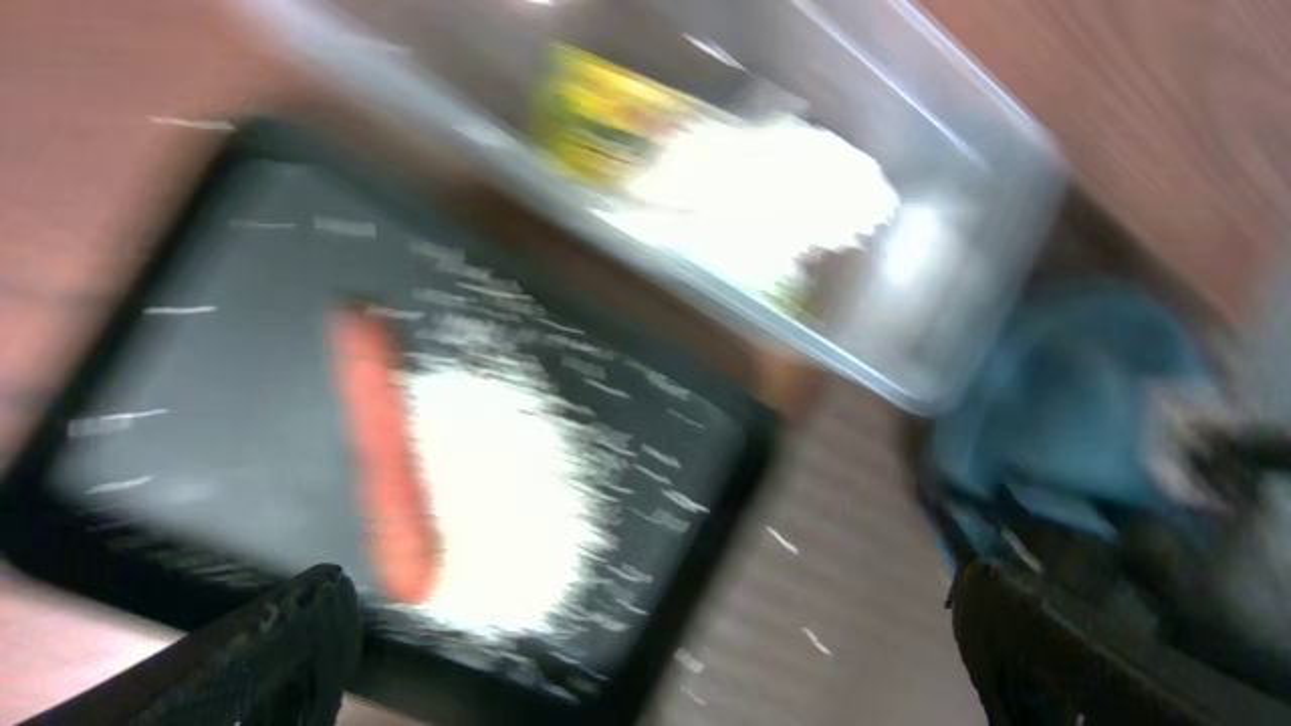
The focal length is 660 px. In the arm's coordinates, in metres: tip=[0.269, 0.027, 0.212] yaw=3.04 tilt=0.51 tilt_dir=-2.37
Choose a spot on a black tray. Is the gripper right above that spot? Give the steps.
Black tray: pixel (128, 561)
Spot straight below the gripper: (485, 404)
Error right in the picture ≈ -0.141 m
Error up in the picture ≈ -0.060 m
Picture right, in the arm's axes = (cos(yaw), sin(yaw)) = (cos(3.04), sin(3.04)) = (-0.995, 0.101)
Picture up, in the arm's axes = (-sin(yaw), cos(yaw)) = (-0.101, -0.995)
Move = error right × picture right + error up × picture up = -0.141 × (-0.995, 0.101) + (-0.060) × (-0.101, -0.995) = (0.146, 0.045) m
New position = tip + move = (0.269, 0.027) + (0.146, 0.045) = (0.415, 0.072) m
Distance to move = √(0.146² + 0.045²) = 0.153 m
Lined up (within 0.02 m)? 0.153 ≥ 0.02, so no
